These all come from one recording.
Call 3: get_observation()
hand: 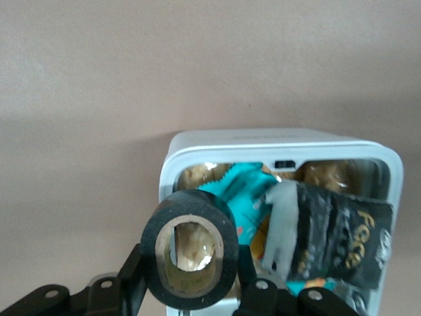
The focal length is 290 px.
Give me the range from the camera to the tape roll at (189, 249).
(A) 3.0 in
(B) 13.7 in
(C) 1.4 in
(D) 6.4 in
D
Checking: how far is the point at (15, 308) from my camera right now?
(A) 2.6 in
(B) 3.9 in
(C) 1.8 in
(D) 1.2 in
B
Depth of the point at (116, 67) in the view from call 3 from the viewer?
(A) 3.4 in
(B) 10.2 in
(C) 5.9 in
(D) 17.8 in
B
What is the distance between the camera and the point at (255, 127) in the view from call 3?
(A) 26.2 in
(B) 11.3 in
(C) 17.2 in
B
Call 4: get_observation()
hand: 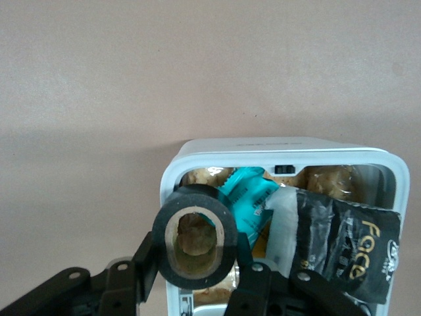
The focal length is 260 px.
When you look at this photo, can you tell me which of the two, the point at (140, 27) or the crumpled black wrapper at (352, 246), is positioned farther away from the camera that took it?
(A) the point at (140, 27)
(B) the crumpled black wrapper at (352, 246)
A
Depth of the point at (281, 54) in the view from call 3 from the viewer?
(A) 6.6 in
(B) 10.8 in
B
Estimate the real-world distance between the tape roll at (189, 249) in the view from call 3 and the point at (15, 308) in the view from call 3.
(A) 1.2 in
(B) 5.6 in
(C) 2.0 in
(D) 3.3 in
D
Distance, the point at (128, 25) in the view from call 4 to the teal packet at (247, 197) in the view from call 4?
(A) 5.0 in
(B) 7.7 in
B
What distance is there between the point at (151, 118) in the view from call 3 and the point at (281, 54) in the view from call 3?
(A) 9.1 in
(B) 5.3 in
B
